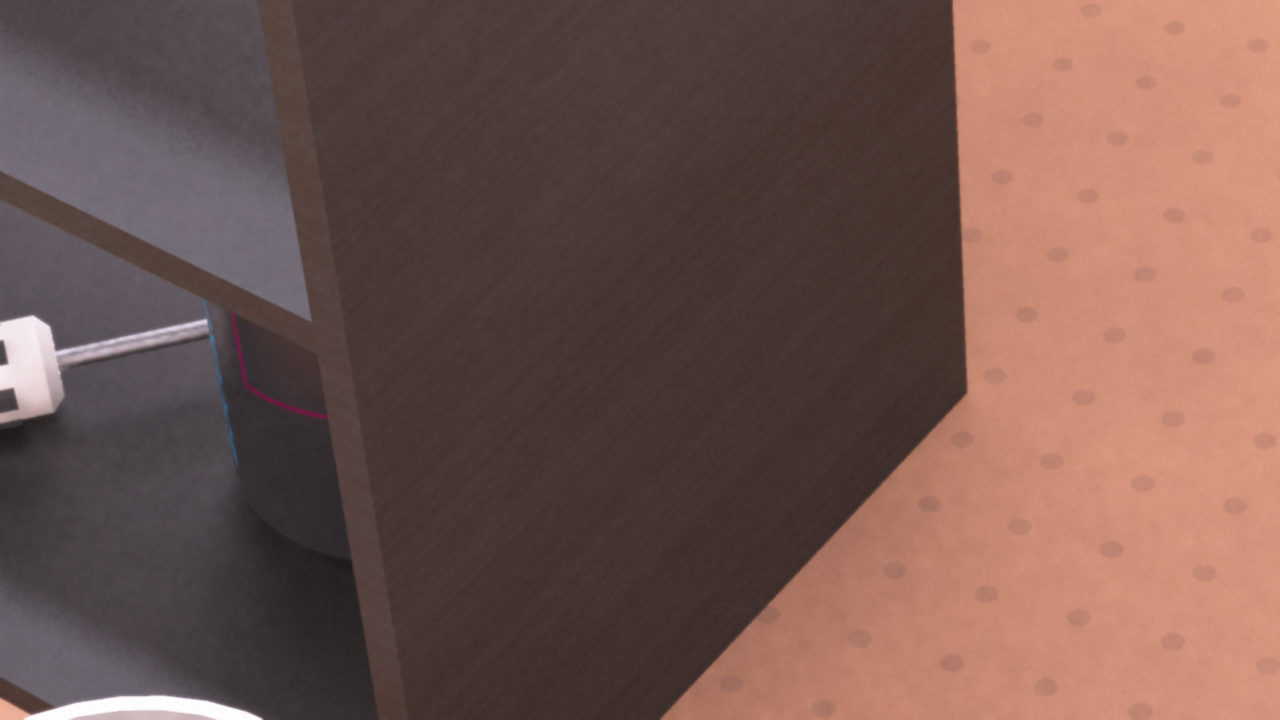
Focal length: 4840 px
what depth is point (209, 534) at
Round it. around 101 cm
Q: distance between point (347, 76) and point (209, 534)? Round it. around 24 cm
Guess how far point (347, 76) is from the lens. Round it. around 79 cm
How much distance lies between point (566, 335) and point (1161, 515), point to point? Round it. around 18 cm
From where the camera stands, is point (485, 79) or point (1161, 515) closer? point (485, 79)
